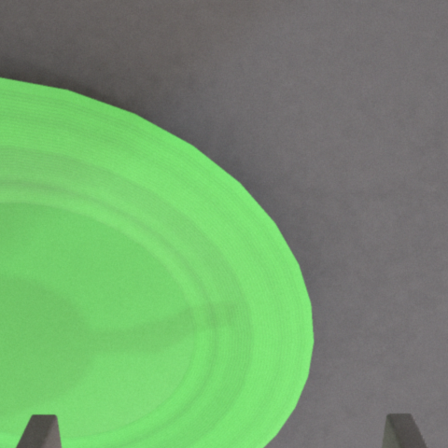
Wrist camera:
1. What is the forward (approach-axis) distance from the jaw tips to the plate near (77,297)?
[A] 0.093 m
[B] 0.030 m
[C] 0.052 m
A
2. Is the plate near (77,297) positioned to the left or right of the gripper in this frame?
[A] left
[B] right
A
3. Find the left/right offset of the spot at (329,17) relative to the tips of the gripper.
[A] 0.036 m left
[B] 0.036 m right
B
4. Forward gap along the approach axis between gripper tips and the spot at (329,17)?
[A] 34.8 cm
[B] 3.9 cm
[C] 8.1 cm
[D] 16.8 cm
C
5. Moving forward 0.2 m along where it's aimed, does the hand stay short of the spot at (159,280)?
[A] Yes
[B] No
B
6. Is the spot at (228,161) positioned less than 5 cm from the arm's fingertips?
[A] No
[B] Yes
A
